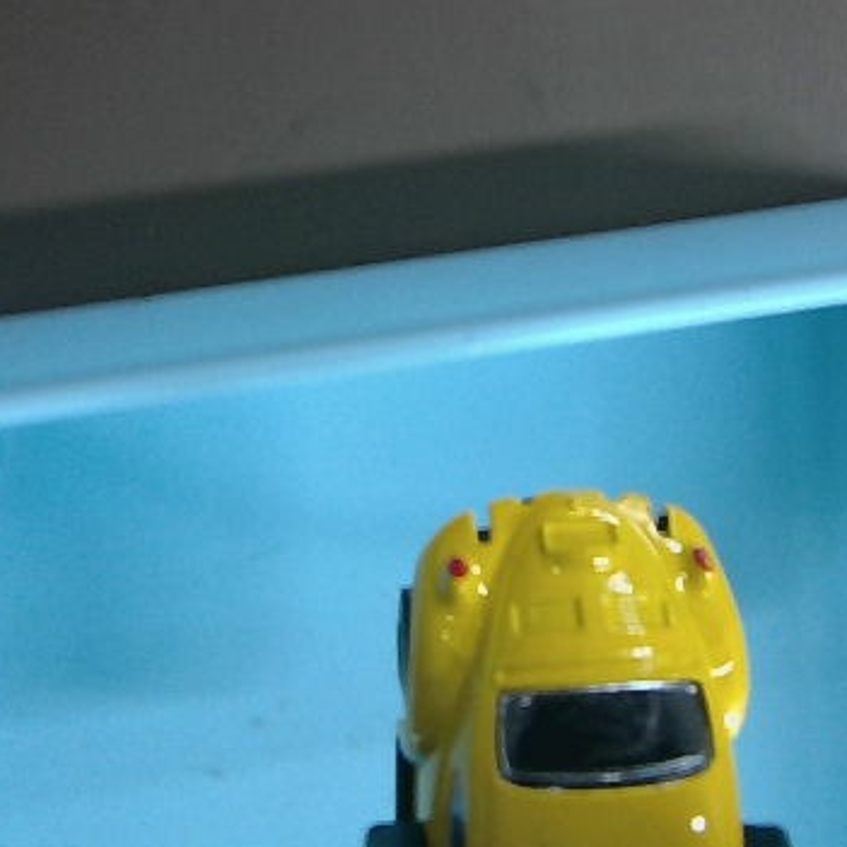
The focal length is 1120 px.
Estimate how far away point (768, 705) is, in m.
0.310
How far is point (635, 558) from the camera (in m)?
0.140
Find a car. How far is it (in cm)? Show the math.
Position in the image: (573, 640)
Opposite edges: (401, 678), (749, 678)
Size in the image = 749 − 401 = 348 px
Physical size ≈ 4.3 cm
Depth = focal length × physical size ÷ size in the image = 1120 × 4.3 ÷ 348 = 13.8 cm
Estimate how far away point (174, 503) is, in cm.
27.9
